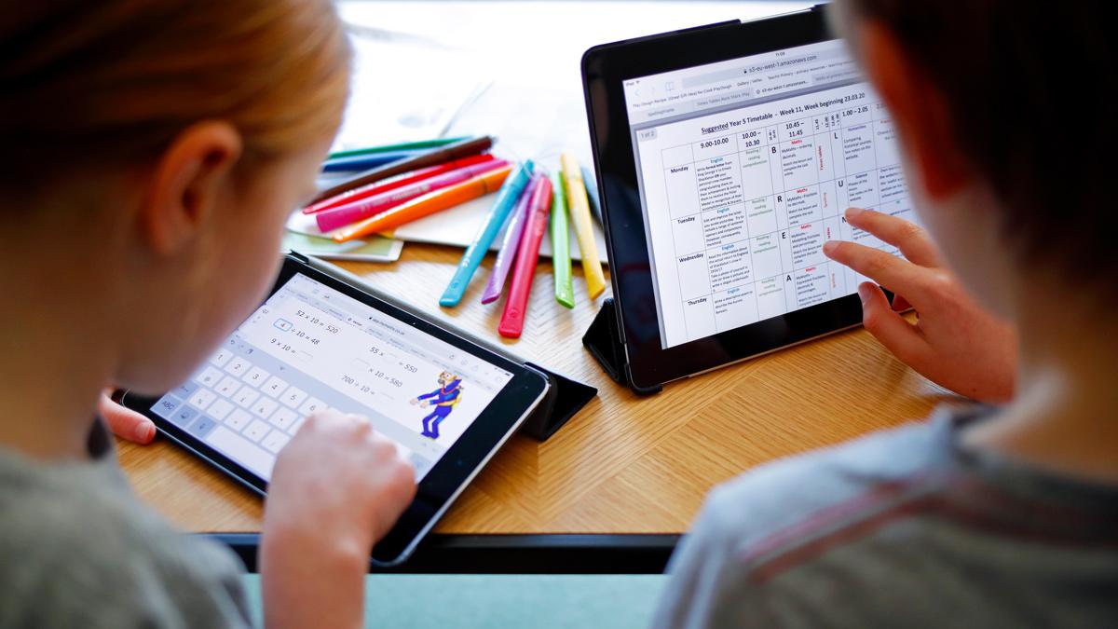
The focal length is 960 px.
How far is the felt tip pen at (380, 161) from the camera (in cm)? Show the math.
Edge pixels: (323, 165), (425, 152)
Actual size parallel to the image plane ≈ 10.3 cm
Apparent size = √((425 - 323)² + (165 - 152)²) = 103 px
Depth = focal length × actual size / apparent size = 960 × 10.3 / 103 = 96.0 cm
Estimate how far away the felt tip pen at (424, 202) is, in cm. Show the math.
Edge pixels: (332, 239), (511, 172)
Actual size parallel to the image plane ≈ 17.7 cm
Apparent size = √((511 - 332)² + (239 - 172)²) = 191 px
Depth = focal length × actual size / apparent size = 960 × 17.7 / 191 = 89.0 cm
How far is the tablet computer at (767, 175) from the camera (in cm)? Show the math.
Edge pixels: (736, 19), (736, 363)
Actual size parallel to the image plane ≈ 26.2 cm
Apparent size = 363 - 19 = 344 px
Depth = focal length × actual size / apparent size = 960 × 26.2 / 344 = 73.1 cm
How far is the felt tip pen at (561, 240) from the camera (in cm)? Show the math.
Edge pixels: (556, 173), (565, 307)
Actual size parallel to the image plane ≈ 11.8 cm
Apparent size = √((565 - 556)² + (307 - 173)²) = 134 px
Depth = focal length × actual size / apparent size = 960 × 11.8 / 134 = 84.5 cm
